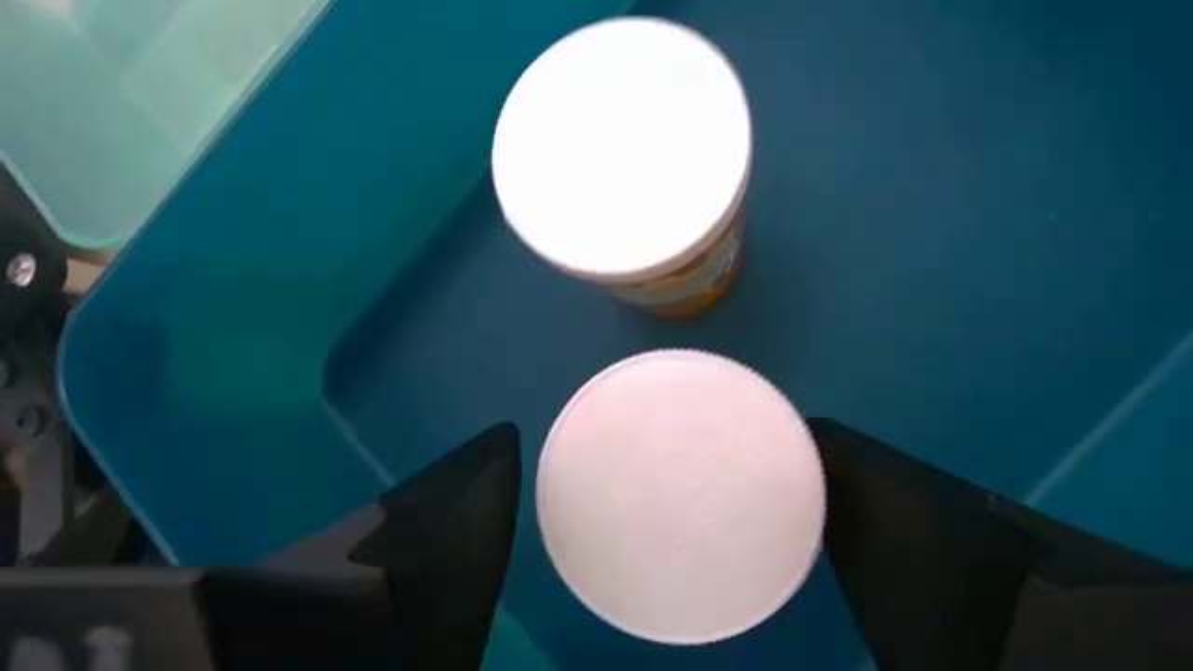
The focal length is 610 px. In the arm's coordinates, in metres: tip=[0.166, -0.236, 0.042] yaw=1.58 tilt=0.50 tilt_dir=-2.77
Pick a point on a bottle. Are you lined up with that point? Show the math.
Bottle: pixel (681, 489)
Where the gripper would land: (657, 447)
Gap right in the image ≈ 0.005 m
Gap up in the image ≈ -0.006 m
Image right, in the arm's axes = (cos(yaw), sin(yaw)) = (cos(1.58), sin(1.58)) = (-0.009, 1.000)
Image up, in the arm's axes = (-sin(yaw), cos(yaw)) = (-1.000, -0.009)
Move = gap right × image right + gap up × image up = 0.005 × (-0.009, 1.000) + (-0.006) × (-1.000, -0.009) = (0.006, 0.005) m
Goal = tip + move = (0.166, -0.236) + (0.006, 0.005) = (0.172, -0.231) m
Distance to move = √(0.006² + 0.005²) = 0.008 m
Lined up (within 0.02 m)? 0.008 < 0.02, so yes
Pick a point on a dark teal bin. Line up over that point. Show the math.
Dark teal bin: pixel (970, 222)
Where the gripper would land: (657, 447)
Gap right in the image ≈ 0.077 m
Gap up in the image ≈ 0.054 m
Image right, in the arm's axes = (cos(yaw), sin(yaw)) = (cos(1.58), sin(1.58)) = (-0.009, 1.000)
Image up, in the arm's axes = (-sin(yaw), cos(yaw)) = (-1.000, -0.009)
Move = gap right × image right + gap up × image up = 0.077 × (-0.009, 1.000) + 0.054 × (-1.000, -0.009) = (-0.055, 0.077) m
Goal = tip + move = (0.166, -0.236) + (-0.055, 0.077) = (0.111, -0.159) m
Distance to move = √((-0.055)² + 0.077²) = 0.095 m
Already lined up (within 0.02 m)? 0.095 ≥ 0.02, so no
